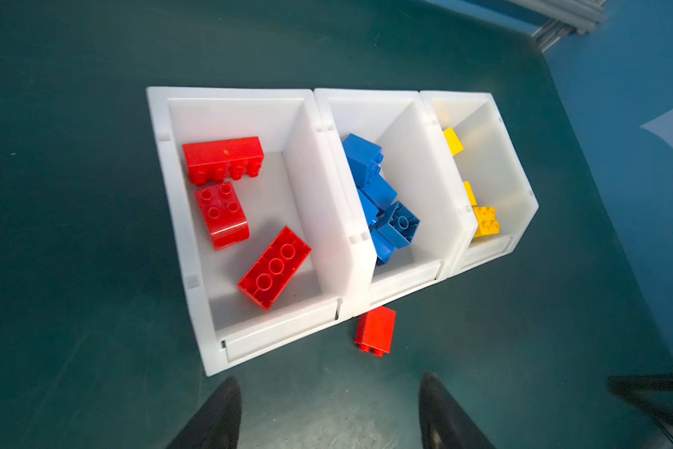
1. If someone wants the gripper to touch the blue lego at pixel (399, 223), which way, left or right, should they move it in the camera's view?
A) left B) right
B
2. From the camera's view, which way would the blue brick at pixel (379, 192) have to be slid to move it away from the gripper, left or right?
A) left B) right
B
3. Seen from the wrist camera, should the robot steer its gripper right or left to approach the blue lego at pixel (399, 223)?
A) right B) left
A
